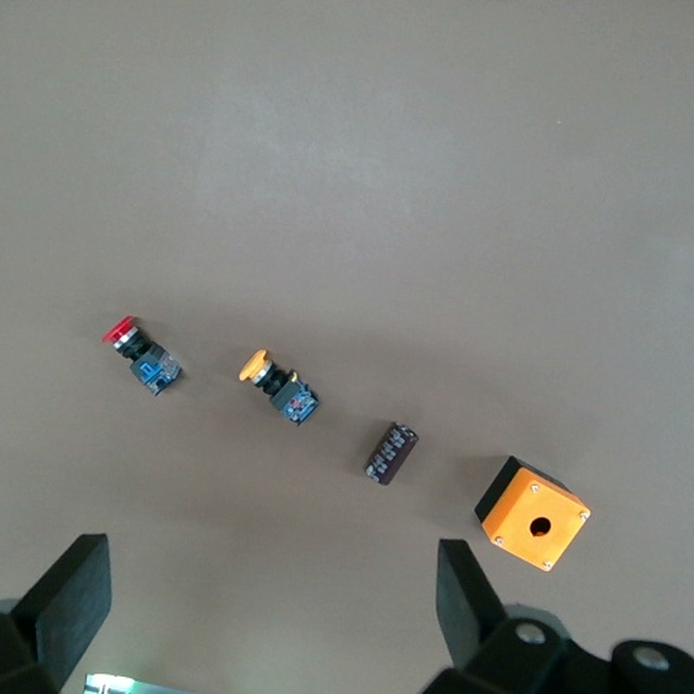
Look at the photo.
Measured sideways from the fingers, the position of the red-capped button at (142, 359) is 156 mm left.
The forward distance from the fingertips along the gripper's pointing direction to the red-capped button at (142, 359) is 390 mm.
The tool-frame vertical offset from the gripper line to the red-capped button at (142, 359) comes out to 5 mm up.
